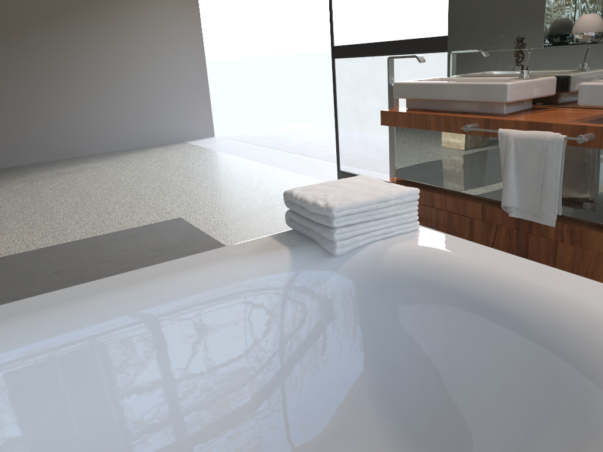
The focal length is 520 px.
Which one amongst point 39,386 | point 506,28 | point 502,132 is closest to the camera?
point 39,386

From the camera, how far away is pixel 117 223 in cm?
365

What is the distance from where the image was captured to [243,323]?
139cm

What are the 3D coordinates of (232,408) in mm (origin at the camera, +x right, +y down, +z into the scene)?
(-175, 479, 1331)

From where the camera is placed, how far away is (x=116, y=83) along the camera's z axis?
6.72 meters

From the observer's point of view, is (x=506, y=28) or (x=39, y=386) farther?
(x=506, y=28)

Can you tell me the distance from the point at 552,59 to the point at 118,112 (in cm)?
564

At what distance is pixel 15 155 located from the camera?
629 centimetres

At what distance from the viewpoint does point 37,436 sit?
1.13 m

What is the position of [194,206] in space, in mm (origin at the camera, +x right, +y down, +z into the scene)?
(-815, -110, 3959)

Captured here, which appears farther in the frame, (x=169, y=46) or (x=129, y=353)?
(x=169, y=46)

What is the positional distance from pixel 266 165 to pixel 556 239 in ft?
11.4

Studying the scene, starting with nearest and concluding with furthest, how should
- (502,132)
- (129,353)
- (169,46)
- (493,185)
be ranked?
(129,353) < (502,132) < (493,185) < (169,46)

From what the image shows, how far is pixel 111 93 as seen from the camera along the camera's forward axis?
6706 mm

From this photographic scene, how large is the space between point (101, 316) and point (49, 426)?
0.84ft

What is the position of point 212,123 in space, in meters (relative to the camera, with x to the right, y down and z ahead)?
(-1.28, -1.40, 7.52)

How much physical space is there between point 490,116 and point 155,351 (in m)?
1.82

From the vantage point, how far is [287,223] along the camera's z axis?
5.45 feet

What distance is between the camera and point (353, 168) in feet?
30.8

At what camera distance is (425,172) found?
2794 mm

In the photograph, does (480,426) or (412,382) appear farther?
(412,382)

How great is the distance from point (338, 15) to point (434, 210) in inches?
176

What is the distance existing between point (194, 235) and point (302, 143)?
11.1 feet
